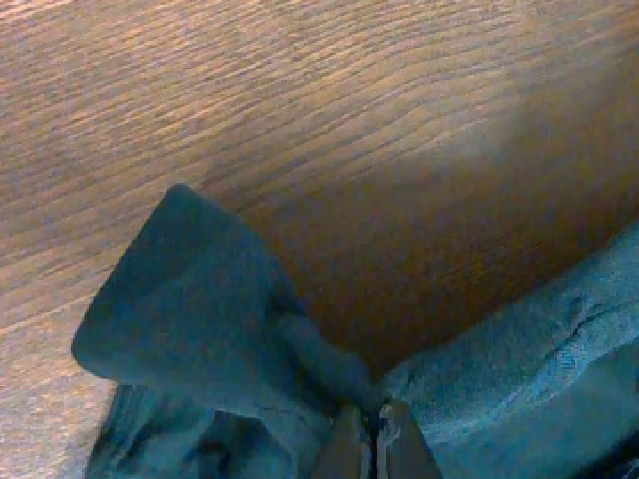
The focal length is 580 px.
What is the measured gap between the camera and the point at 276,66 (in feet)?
0.780

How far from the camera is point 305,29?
238 mm

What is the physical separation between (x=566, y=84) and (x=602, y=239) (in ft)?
0.240

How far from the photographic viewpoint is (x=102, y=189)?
0.234 meters

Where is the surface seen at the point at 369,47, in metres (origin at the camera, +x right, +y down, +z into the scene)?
(0.021, -0.081, 0.241)

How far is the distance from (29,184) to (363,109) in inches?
5.24

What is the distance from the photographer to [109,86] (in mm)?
232

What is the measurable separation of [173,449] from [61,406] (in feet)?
0.152

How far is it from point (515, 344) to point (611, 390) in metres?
0.064

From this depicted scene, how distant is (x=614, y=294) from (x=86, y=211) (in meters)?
0.221

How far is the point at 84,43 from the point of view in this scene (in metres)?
0.230

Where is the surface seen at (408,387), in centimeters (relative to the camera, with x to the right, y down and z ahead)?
(3.6, 5.8, 22.8)

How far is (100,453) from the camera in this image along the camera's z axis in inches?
9.20

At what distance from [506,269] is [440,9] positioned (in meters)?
0.117

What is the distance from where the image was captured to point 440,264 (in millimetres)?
249

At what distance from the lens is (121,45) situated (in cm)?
23.1

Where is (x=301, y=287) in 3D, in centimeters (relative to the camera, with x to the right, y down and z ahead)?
(-0.7, 2.0, 24.3)

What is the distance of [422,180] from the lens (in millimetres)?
246
